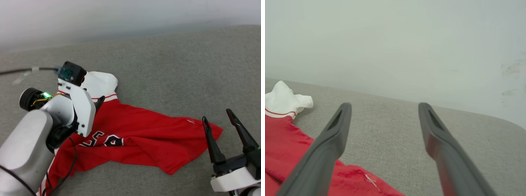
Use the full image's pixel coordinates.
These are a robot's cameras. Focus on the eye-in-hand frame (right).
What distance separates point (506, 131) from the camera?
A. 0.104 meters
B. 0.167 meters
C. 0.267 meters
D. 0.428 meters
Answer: D
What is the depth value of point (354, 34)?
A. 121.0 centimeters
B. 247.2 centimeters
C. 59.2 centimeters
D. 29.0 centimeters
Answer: C
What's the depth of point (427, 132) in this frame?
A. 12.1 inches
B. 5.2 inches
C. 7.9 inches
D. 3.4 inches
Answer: D
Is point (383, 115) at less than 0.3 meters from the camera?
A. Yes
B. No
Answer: B
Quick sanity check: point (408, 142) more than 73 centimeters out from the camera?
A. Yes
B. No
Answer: B
